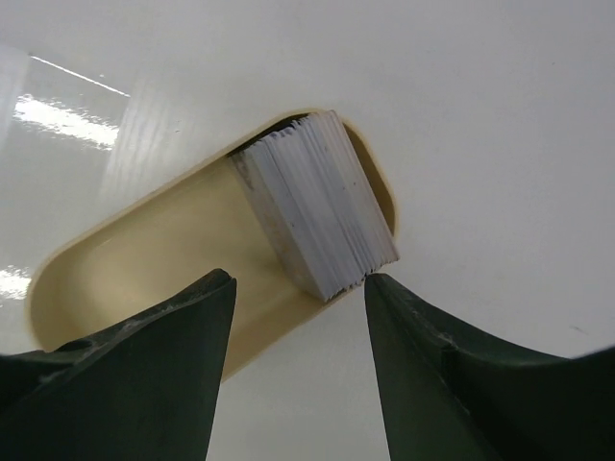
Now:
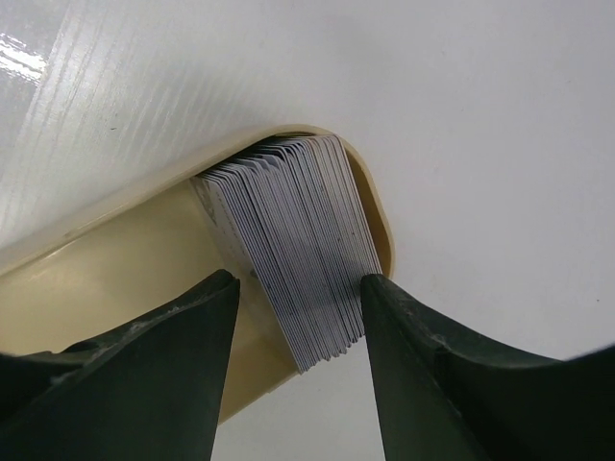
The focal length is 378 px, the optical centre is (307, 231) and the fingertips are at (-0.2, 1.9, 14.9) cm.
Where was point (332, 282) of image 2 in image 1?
[344, 225]
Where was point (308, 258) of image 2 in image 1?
[325, 209]
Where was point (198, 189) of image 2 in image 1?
[238, 164]
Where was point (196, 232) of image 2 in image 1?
[237, 200]
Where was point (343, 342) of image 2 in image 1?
[358, 276]
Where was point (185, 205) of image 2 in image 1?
[228, 178]
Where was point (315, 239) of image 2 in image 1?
[327, 193]
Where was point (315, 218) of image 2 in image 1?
[324, 174]
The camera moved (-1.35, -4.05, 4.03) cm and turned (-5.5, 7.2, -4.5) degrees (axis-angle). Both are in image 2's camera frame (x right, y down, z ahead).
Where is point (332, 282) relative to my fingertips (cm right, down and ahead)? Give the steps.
In image 1: (344, 225)
Lens distortion: small
Corrected for the turn = (344, 225) rotated by (5.5, -7.2, 4.5) degrees = (298, 190)
Shift in y = 190 − 282 = -92 px
Pixels from centre = 190 − 231 = -41 px
Depth = (focal length × move down − pixels from centre × move ahead) ÷ shift = (378 × (-4.05) − (-41) × 4.03) ÷ (-92) = (-1530.9 − (-165.23)) ÷ (-92) = -1365.67 ÷ (-92) = 14.8 cm
Right of the camera = (x − centre x) × depth ÷ focal length = (332 − 307) × 14.8 ÷ 378 = 1.0 cm
Down from the camera = (y − centre y) × depth ÷ focal length = (282 − 231) × 14.8 ÷ 378 = 2.0 cm
From the fingertips = (right, down, depth) − fingertips = (1.0, 2.0, 14.8) − (-0.2, 1.9, 14.9) = (1.2, 0.1, -0.1) cm
Would closing now pinch that exact spot? yes
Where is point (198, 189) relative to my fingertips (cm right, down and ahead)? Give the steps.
In image 1: (238, 164)
Lens distortion: small
Corrected for the turn = (238, 164) rotated by (5.5, -7.2, 4.5) degrees = (193, 116)
Shift in y = 116 − 189 = -73 px
Pixels from centre = 116 − 231 = -115 px
Depth = (focal length × move down − pixels from centre × move ahead) ÷ shift = (378 × (-4.05) − (-115) × 4.03) ÷ (-73) = (-1530.9 − (-463.45)) ÷ (-73) = -1067.45 ÷ (-73) = 14.6 cm
Right of the camera = (x − centre x) × depth ÷ focal length = (198 − 307) × 14.6 ÷ 378 = -4.2 cm
Down from the camera = (y − centre y) × depth ÷ focal length = (189 − 231) × 14.6 ÷ 378 = -1.6 cm
From the fingertips = (right, down, depth) − fingertips = (-4.2, -1.6, 14.6) − (-0.2, 1.9, 14.9) = (-4.0, -3.5, -0.3) cm
Would closing now pinch that exact spot? no
